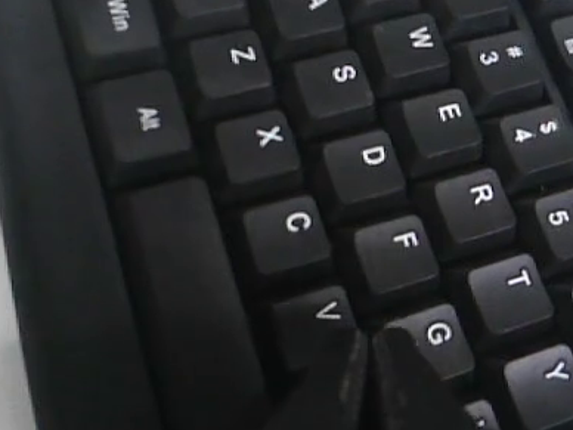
**Question:** Depth reading at the keyboard at [375, 157]? (Unit: mm) Roughly is fine.
**Answer:** 146 millimetres.

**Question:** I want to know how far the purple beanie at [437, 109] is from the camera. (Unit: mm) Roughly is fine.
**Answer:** Not in view.

